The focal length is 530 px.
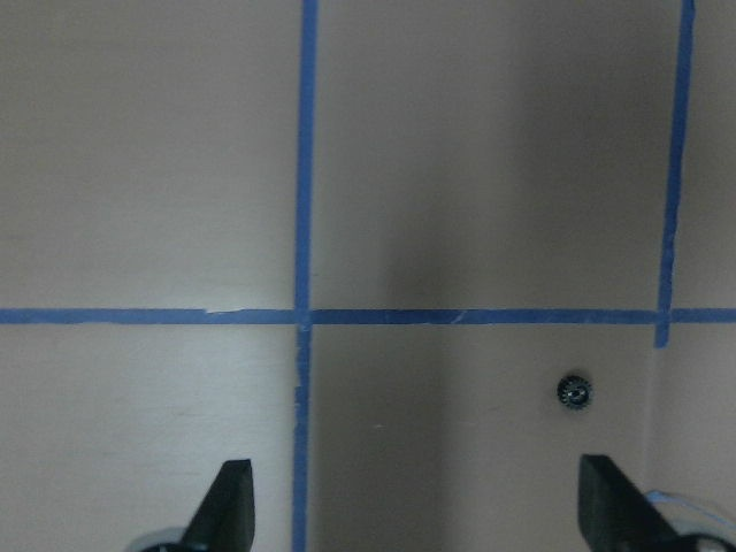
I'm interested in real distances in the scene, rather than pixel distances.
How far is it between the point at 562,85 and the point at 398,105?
10.4cm

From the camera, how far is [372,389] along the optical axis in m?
0.338

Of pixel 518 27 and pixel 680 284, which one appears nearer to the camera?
pixel 518 27

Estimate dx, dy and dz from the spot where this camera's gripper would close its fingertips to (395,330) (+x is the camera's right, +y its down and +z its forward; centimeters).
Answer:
(0.3, -2.4, 17.5)

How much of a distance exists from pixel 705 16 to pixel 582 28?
0.258 feet

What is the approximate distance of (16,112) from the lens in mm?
312

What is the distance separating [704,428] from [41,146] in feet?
1.497

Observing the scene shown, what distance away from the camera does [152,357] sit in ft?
1.076

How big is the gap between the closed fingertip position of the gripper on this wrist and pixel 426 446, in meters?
0.193

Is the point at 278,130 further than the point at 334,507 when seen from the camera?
No

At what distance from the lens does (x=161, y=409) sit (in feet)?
1.086

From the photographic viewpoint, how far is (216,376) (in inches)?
13.04

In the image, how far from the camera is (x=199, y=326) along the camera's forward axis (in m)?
0.328

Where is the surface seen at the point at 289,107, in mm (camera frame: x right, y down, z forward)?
(-49, -102, 319)

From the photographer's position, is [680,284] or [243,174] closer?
[243,174]

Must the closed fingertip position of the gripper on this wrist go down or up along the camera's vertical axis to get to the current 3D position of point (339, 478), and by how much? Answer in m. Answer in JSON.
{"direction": "down", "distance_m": 0.072}

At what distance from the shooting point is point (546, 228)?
0.338m

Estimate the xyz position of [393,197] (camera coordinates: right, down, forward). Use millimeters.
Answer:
(14, -50, 327)

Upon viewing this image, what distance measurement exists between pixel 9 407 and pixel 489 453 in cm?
30.1

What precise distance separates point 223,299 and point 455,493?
19.6 cm

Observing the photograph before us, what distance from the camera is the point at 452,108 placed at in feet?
1.067

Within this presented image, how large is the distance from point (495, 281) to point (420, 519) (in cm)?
16.3

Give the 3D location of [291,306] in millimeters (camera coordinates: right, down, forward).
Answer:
(-49, 18, 329)

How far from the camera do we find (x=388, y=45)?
31.8 centimetres

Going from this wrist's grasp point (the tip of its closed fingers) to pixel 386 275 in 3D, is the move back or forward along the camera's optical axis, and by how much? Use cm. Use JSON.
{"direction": "forward", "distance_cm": 17.1}
